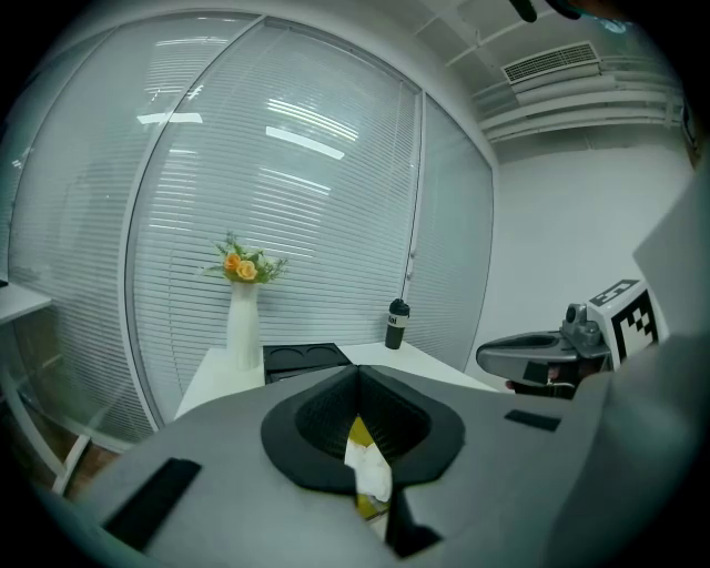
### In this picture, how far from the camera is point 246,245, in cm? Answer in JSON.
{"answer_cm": 45.2}

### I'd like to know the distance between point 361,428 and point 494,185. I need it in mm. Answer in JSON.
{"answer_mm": 2125}

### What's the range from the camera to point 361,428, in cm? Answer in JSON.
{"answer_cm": 25.2}

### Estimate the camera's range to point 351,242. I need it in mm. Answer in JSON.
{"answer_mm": 621}

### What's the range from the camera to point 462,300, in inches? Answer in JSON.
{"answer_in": 41.9}

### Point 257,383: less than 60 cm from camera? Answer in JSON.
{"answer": true}

